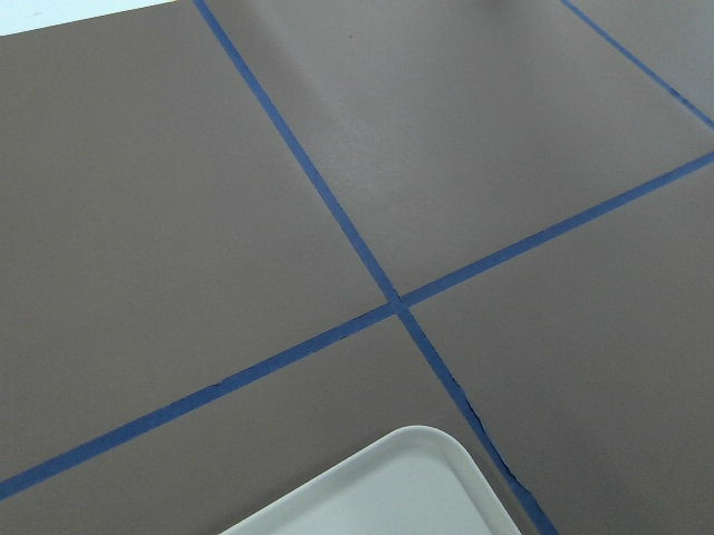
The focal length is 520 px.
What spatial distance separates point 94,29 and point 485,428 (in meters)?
0.491

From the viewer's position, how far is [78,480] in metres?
0.288

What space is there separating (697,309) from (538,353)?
0.471 ft

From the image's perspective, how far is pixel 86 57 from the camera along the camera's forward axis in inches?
18.34

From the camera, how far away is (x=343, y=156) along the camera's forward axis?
0.439 m

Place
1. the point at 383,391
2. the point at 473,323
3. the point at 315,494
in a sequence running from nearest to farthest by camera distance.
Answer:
the point at 315,494, the point at 383,391, the point at 473,323

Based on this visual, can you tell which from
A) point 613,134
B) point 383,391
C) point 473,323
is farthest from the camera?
point 613,134

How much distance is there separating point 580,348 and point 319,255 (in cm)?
19.9

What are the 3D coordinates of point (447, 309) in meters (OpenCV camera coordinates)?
(0.065, 0.028, 0.373)

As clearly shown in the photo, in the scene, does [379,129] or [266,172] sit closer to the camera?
[266,172]

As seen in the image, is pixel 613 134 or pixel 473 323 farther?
pixel 613 134

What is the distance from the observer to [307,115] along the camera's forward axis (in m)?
0.460

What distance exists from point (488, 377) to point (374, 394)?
0.079 metres

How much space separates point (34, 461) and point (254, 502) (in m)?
0.126

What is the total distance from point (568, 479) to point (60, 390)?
0.315 m

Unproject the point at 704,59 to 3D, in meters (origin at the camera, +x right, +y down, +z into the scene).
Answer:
(0.391, -0.238, 0.581)

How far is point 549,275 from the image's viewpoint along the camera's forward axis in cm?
40.0

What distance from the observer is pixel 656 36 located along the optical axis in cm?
59.3

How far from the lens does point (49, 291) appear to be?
1.131 feet

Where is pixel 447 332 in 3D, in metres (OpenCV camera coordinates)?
(0.063, 0.043, 0.364)

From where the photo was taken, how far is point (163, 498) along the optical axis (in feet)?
0.948

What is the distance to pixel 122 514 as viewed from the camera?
28.2cm

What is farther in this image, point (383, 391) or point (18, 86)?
point (18, 86)
